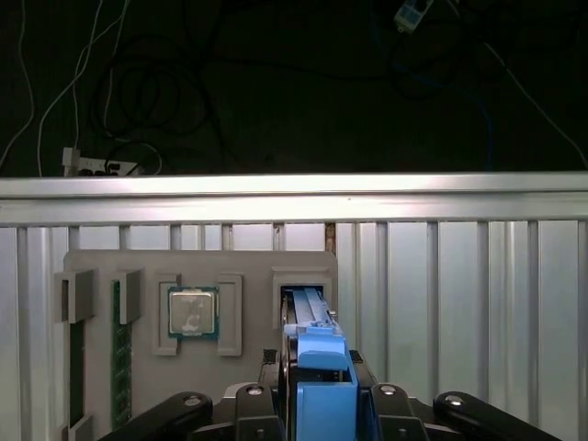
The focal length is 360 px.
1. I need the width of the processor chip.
~1.4 inches
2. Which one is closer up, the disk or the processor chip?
The disk
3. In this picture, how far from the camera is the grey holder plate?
~10.7 inches
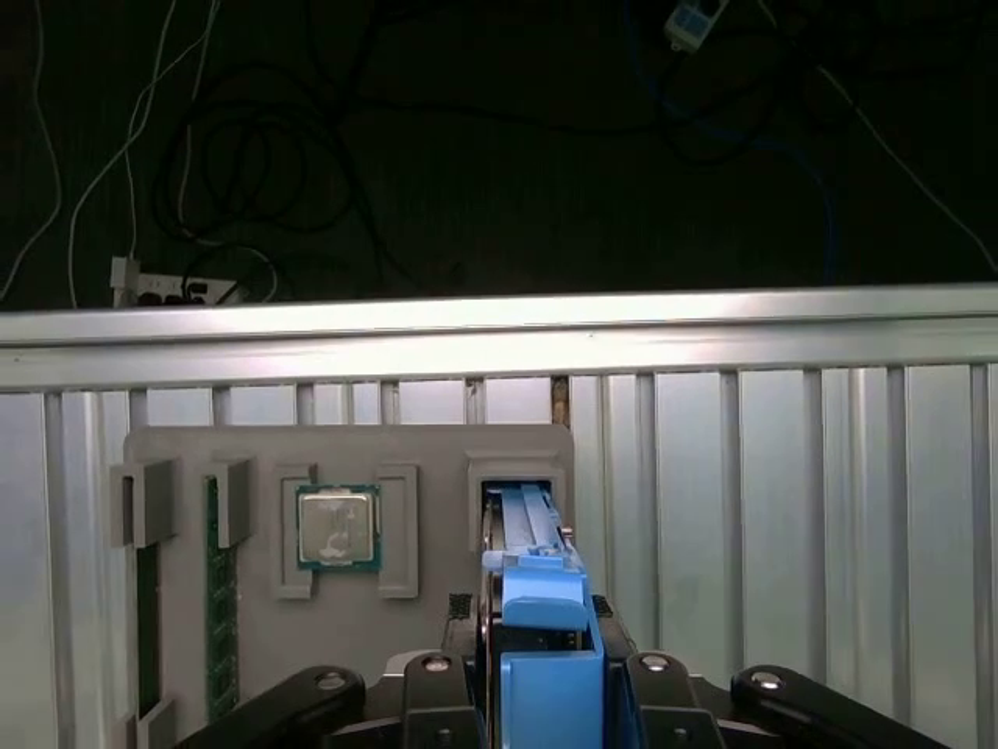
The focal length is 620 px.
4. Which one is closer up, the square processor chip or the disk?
The disk
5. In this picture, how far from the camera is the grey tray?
~11.0 inches
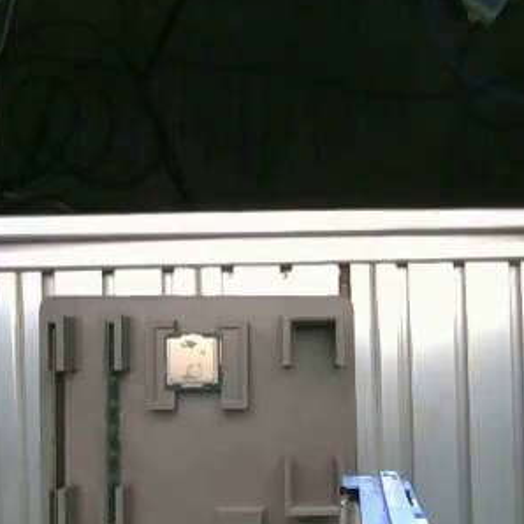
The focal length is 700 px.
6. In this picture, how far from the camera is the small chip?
~17.7 inches
